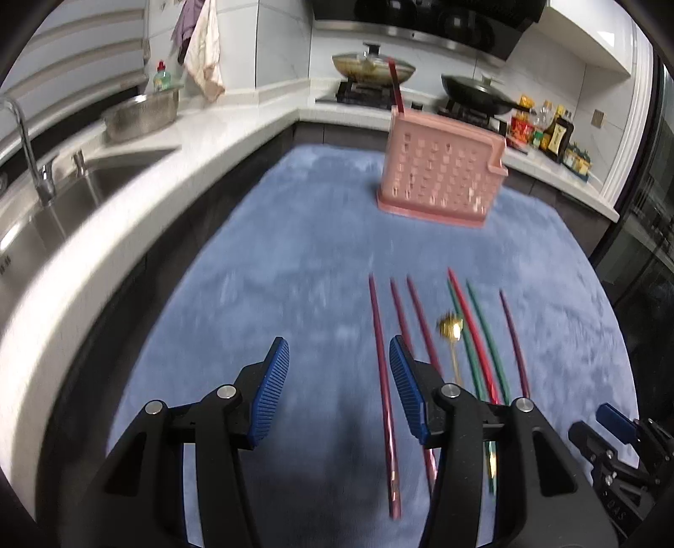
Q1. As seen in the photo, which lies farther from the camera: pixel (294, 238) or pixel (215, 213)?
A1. pixel (215, 213)

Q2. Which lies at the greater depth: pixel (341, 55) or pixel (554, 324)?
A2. pixel (341, 55)

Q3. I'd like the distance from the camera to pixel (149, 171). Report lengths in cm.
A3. 31.0

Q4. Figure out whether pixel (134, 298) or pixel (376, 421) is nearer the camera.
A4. pixel (376, 421)

